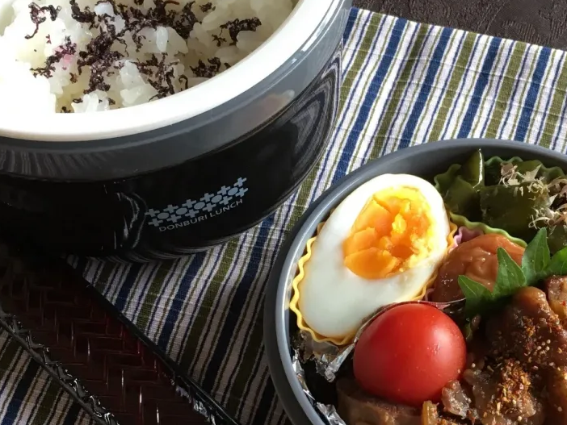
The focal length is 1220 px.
The true length of the halved boiled egg at pixel (371,254), not its pixel size, is 51 mm.
The shiso leaf at pixel (545,269) appears at a camera distance of 315 mm.
The real-world width of the cherry tomato at pixel (409,353) is close to 29 mm.
Between the cherry tomato at pixel (409,353) and the cooked white rice at pixel (124,25), the one lying at greater depth is the cooked white rice.
The cherry tomato at pixel (409,353) and the cooked white rice at pixel (124,25) sit about 131 mm from each other.
